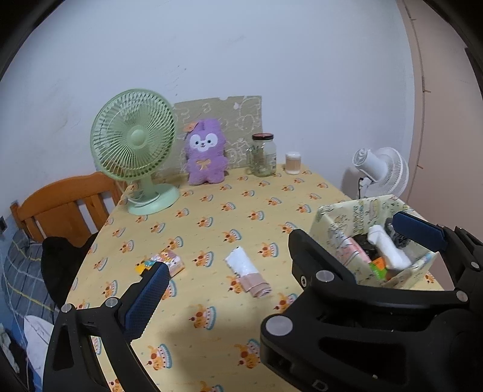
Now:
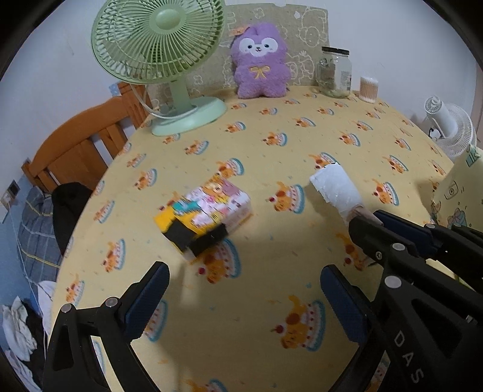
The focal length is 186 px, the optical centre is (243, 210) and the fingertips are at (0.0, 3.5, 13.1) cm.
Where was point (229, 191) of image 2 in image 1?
[171, 256]
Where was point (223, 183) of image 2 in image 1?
[169, 252]
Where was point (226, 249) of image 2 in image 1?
[170, 284]
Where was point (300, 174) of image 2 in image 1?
[214, 245]
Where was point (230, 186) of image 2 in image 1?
[172, 253]
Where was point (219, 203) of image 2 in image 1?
[166, 262]
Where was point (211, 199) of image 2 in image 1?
[163, 259]
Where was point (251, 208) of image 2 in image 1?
[183, 264]
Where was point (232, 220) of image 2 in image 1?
[172, 270]
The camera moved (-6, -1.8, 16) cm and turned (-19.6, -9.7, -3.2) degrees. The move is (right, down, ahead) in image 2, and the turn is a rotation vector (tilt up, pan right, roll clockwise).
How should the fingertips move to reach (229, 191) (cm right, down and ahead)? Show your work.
Match in image 1: (171, 256)
Lens distortion: too large to triangulate
Depth ≈ 16.0 cm
Right of the camera = (x - centre x) × depth / focal length = (229 - 243) × 16.0 / 186 = -1.2 cm
Down from the camera = (y - centre y) × depth / focal length = (191 - 210) × 16.0 / 186 = -1.6 cm
Offset = (right, down, depth) - fingertips = (-1.2, -1.6, 16.0) - (0.0, 3.5, 13.1) = (-1.2, -5.1, 2.9) cm
Between the fingers? no
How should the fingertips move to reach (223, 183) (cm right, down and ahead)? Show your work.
Match in image 1: (169, 252)
Lens distortion: too large to triangulate
Depth ≈ 16.8 cm
Right of the camera = (x - centre x) × depth / focal length = (223 - 243) × 16.8 / 186 = -1.8 cm
Down from the camera = (y - centre y) × depth / focal length = (183 - 210) × 16.8 / 186 = -2.4 cm
Offset = (right, down, depth) - fingertips = (-1.8, -2.4, 16.8) - (0.0, 3.5, 13.1) = (-1.8, -5.9, 3.7) cm
Between the fingers? no
